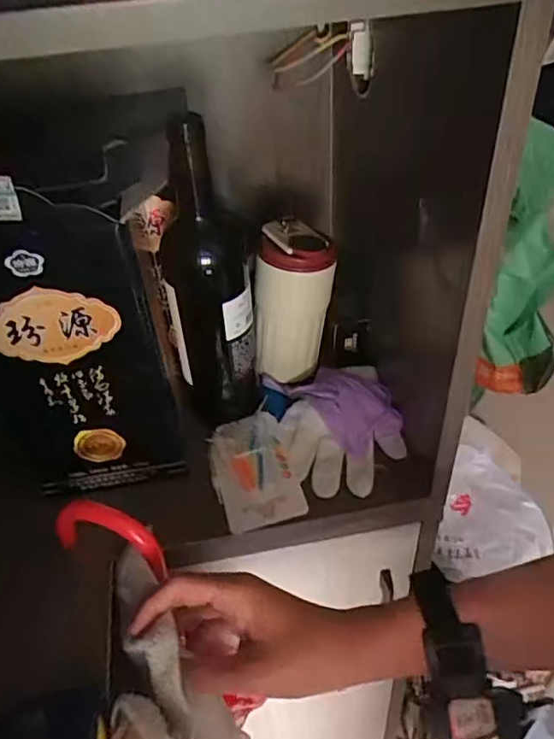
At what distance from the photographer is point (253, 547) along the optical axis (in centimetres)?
51.0

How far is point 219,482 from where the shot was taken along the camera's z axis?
0.521 meters

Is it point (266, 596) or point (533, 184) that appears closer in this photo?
point (533, 184)

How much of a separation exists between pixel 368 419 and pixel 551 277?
0.228 metres

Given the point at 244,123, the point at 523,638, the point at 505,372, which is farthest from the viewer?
the point at 244,123

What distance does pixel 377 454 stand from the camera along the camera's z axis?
548 mm

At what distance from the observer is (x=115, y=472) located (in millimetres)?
515

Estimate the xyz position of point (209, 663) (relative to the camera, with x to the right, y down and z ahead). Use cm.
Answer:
(-4.4, 19.0, 38.4)

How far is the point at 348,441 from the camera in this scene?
537 mm

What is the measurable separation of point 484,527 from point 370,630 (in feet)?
1.756

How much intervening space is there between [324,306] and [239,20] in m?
0.348

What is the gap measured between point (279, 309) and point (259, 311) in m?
0.024

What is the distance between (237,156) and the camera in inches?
24.55

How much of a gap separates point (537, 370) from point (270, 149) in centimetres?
36.3

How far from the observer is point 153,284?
0.532 m

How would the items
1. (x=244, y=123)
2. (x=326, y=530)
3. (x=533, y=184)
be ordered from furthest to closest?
(x=244, y=123)
(x=326, y=530)
(x=533, y=184)

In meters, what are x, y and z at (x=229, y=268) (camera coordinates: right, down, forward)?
(-0.039, -0.082, 0.459)

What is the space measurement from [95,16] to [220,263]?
0.240 metres

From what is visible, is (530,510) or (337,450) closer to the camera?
(337,450)

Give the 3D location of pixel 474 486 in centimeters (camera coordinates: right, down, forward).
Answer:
(31.1, 18.4, 92.7)

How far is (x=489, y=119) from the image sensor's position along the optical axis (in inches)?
16.81

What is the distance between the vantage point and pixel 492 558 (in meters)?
0.829

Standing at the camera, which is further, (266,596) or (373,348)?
(373,348)
